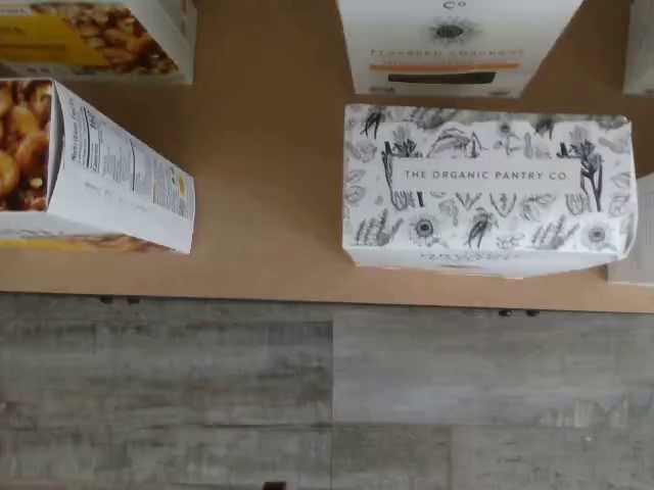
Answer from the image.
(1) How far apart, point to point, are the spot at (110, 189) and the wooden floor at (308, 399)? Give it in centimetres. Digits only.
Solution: 27.0
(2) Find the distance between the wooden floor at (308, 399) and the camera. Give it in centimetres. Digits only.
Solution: 51.3
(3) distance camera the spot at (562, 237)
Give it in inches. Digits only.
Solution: 10.2
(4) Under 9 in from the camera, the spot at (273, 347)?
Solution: No
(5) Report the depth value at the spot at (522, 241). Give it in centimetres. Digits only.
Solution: 26.0
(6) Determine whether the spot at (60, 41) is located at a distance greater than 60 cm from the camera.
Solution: No
